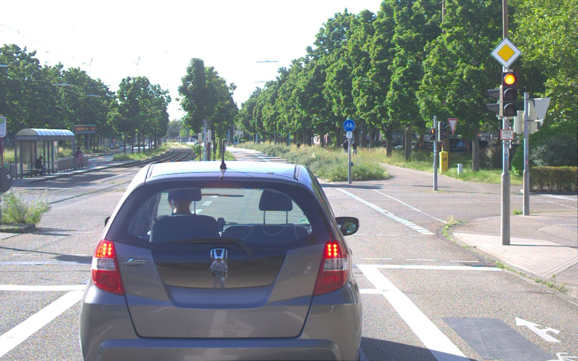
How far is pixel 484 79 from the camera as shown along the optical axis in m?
51.5

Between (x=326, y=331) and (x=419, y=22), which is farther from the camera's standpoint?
(x=419, y=22)

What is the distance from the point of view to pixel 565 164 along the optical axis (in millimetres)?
49288

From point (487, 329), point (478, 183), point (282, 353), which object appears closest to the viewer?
point (282, 353)

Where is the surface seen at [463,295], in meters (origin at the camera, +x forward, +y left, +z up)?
(12.10, -2.07, -1.38)

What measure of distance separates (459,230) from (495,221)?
9.69 feet

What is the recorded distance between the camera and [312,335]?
18.8 feet

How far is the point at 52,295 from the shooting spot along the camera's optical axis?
11692 mm

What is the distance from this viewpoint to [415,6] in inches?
2655

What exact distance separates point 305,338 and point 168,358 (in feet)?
2.49

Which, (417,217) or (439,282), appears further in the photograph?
(417,217)

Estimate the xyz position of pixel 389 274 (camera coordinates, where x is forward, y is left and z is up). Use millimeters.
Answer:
(14258, -1412, -1341)

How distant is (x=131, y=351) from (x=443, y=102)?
50.0 metres

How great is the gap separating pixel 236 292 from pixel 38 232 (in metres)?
16.7

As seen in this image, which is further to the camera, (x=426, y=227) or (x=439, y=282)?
(x=426, y=227)

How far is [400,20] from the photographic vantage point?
256ft

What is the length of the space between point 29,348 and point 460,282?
6710 mm

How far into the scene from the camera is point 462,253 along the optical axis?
18.0 m

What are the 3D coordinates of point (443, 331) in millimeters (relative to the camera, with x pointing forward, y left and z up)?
(9483, -1439, -1411)

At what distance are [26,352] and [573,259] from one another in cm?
1051

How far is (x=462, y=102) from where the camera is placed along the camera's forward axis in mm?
55285

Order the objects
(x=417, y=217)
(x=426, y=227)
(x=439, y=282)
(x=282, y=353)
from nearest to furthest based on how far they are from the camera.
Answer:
(x=282, y=353) → (x=439, y=282) → (x=426, y=227) → (x=417, y=217)

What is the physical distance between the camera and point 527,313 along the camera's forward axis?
430 inches
